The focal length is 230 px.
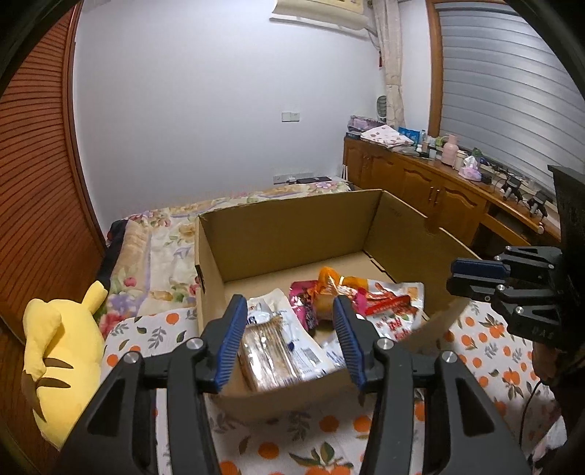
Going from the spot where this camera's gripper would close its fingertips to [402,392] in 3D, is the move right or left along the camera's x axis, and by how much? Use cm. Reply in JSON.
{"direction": "right", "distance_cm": 3.4}

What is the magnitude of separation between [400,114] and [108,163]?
8.562ft

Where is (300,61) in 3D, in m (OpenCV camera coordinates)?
(0.080, -1.585, 1.488)

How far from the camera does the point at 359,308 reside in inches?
10.70

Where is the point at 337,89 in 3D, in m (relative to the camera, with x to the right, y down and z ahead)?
(0.441, -1.457, 1.742)

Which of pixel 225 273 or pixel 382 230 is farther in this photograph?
pixel 382 230

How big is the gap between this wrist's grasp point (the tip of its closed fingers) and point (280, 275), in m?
0.230

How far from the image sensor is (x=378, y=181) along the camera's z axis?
178.9cm

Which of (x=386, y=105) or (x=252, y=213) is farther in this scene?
(x=386, y=105)

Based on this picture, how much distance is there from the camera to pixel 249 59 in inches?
53.36

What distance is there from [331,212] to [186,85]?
1766 millimetres

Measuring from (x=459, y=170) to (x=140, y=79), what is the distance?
248.3 cm

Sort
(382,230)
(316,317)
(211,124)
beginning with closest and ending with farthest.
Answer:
(316,317) → (382,230) → (211,124)

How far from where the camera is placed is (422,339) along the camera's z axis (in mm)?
177

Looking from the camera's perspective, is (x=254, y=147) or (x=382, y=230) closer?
(x=382, y=230)

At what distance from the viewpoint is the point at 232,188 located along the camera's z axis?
1.958 meters

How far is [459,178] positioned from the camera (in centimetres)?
106.2

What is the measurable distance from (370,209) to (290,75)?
5.990 feet

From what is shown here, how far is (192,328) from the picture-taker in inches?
10.45

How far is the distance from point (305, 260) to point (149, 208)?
190.9cm

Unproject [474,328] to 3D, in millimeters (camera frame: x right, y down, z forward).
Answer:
(290, 135, 247)

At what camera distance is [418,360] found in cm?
6.7

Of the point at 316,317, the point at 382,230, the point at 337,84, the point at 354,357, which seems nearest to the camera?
the point at 354,357

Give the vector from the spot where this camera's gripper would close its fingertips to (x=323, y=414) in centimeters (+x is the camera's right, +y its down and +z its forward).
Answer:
(3.4, 14.3, 5.0)

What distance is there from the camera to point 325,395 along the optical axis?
0.532 ft

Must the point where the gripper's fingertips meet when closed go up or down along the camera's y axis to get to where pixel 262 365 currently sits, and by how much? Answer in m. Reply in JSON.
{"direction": "down", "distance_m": 0.081}

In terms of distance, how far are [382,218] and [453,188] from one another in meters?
1.169
